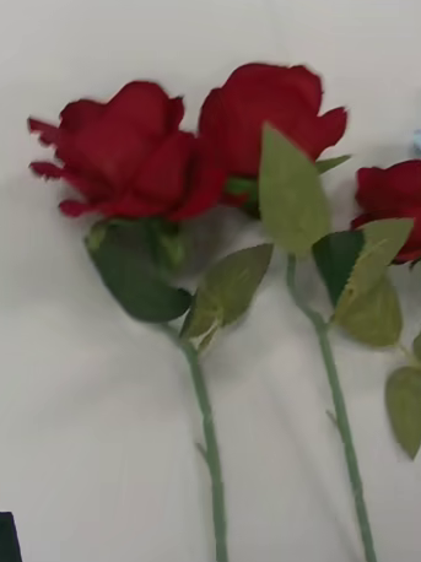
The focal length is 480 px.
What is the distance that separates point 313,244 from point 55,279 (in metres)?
0.142

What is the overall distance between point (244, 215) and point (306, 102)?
0.265 ft

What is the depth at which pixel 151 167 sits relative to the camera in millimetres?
230

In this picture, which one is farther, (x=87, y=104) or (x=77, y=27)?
(x=77, y=27)

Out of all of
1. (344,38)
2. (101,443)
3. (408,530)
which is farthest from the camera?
(344,38)

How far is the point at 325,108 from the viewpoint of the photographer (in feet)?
1.117

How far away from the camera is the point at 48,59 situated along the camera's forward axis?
11.67 inches

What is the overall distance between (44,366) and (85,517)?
8.1 cm

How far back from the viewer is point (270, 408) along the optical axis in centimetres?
28.4

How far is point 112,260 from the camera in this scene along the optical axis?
0.248 meters

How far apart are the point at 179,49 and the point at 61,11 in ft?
0.248

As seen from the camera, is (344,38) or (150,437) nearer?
(150,437)

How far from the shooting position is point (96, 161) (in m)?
0.220

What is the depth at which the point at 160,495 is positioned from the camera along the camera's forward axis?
259 millimetres

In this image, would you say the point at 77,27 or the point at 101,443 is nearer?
the point at 101,443

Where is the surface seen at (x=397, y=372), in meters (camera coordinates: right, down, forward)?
(0.121, 0.060, 0.306)

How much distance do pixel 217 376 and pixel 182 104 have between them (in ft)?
0.493

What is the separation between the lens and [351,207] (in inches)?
12.92

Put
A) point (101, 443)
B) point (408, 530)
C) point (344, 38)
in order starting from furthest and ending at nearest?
1. point (344, 38)
2. point (408, 530)
3. point (101, 443)

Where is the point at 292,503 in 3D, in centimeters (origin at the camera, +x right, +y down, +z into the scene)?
(4.8, 13.0, 27.5)

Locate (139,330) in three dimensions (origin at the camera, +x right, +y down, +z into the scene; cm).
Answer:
(-4.0, 2.8, 27.5)

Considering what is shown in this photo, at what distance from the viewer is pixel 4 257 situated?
0.871ft

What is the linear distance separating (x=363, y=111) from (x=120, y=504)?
0.306 m
